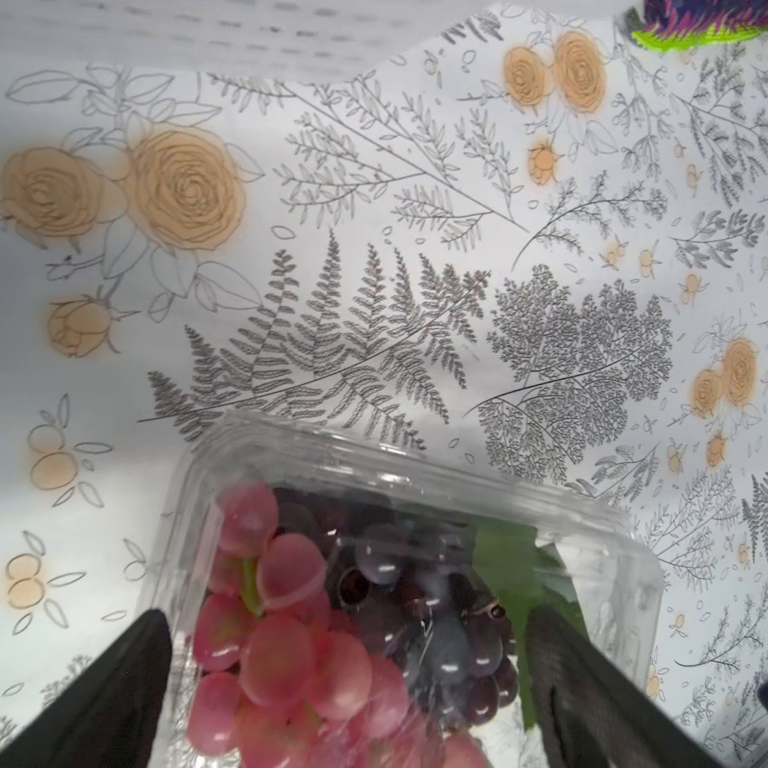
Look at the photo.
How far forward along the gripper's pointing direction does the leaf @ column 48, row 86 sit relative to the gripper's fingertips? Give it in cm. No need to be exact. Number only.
10
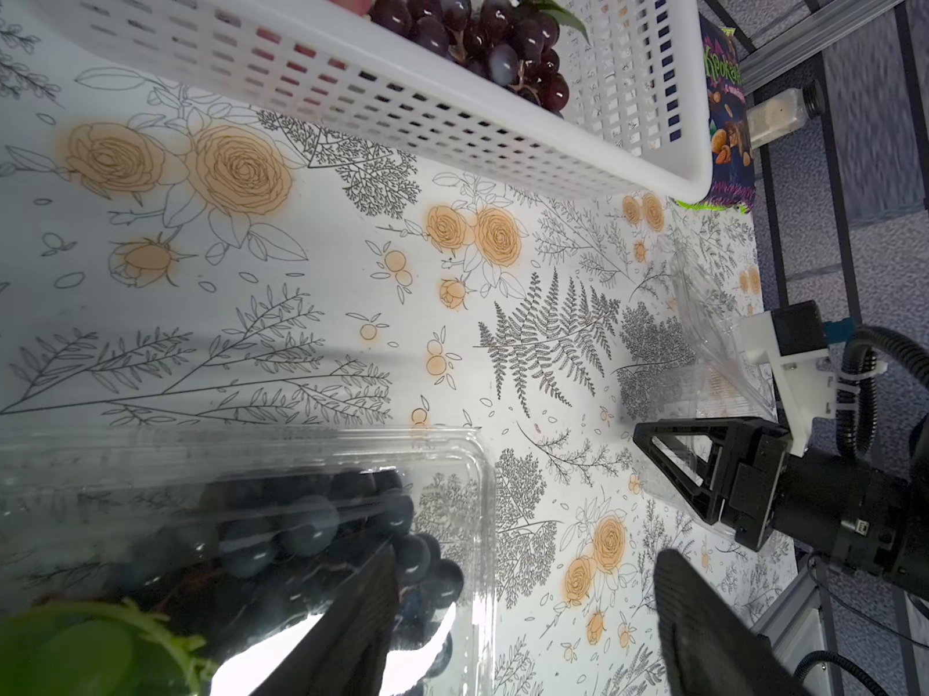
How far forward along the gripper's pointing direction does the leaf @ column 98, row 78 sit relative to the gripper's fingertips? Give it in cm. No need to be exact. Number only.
12
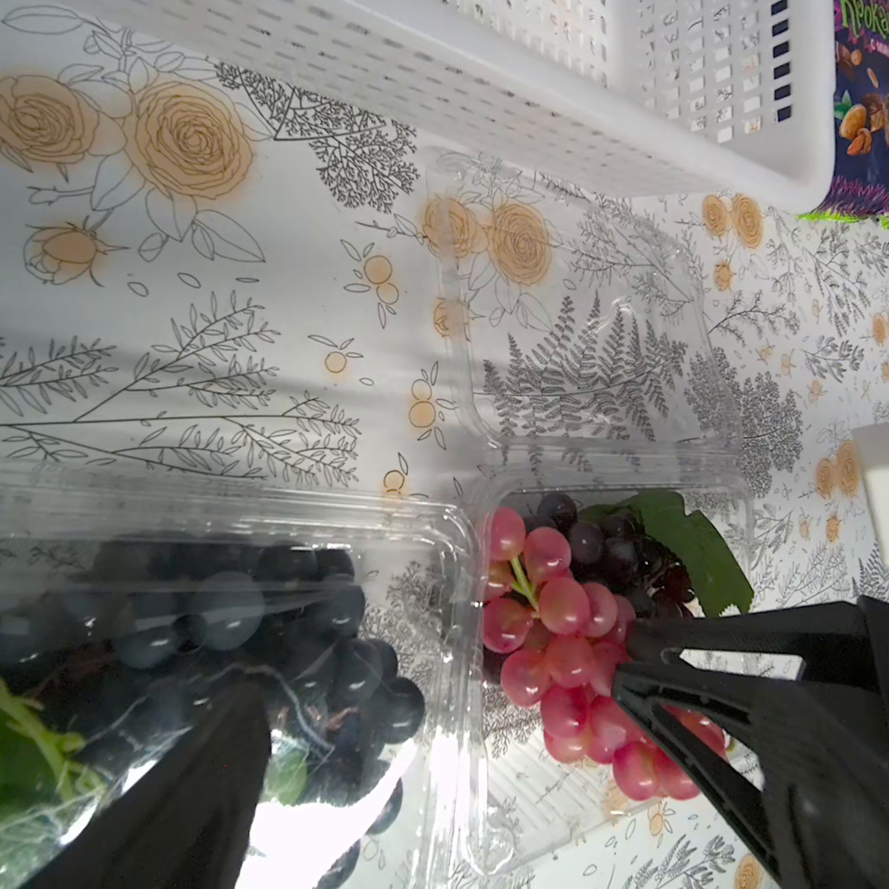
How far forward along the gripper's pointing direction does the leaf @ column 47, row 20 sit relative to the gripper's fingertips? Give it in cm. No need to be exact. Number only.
15
